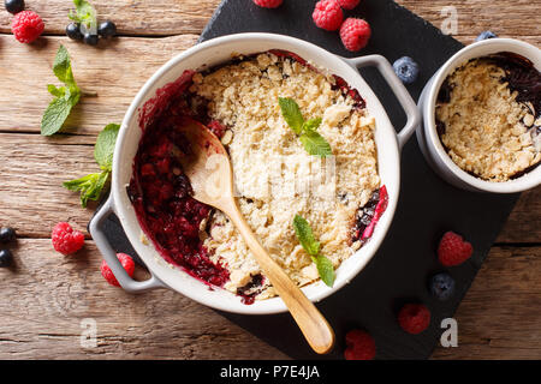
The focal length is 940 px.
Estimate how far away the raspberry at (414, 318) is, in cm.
69.8
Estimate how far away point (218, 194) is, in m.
0.652
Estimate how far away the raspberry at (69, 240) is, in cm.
72.0
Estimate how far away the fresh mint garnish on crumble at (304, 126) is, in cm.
64.3
